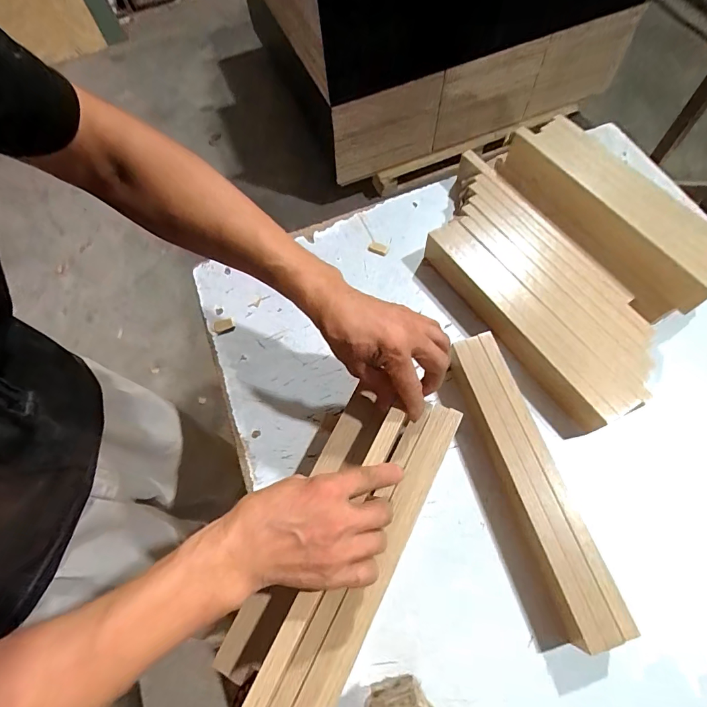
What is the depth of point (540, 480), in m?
0.390
